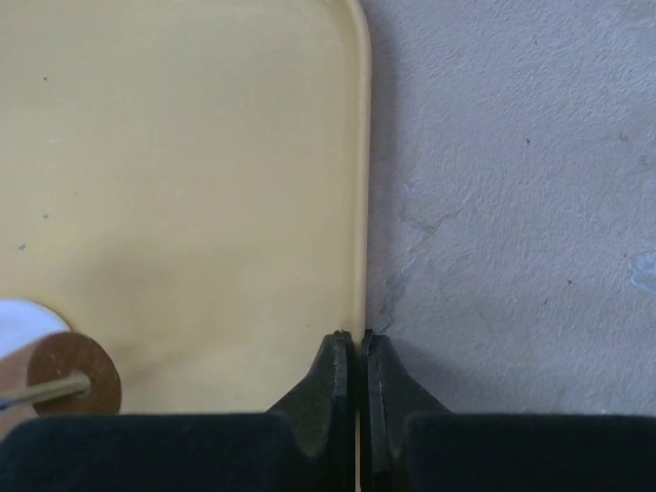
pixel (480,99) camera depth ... 14.0 centimeters
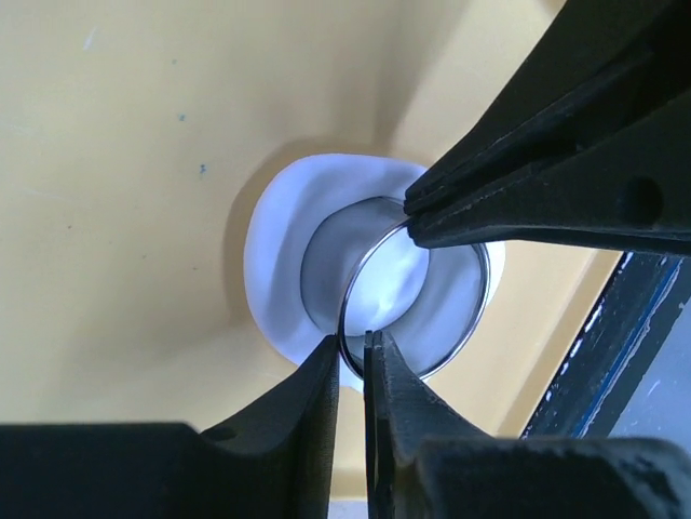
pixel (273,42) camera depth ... 13.1 centimeters
